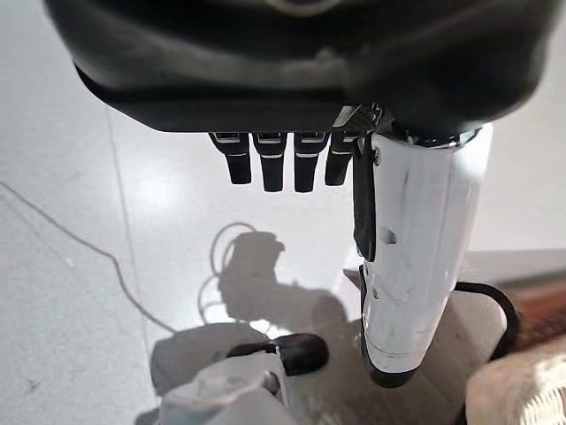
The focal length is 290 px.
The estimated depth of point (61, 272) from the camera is 521 mm.
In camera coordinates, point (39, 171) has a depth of 565 mm.
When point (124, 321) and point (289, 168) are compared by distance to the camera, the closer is point (124, 321).
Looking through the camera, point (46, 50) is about 644 mm away.
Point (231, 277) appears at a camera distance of 560 mm.
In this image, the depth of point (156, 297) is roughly 532 mm.
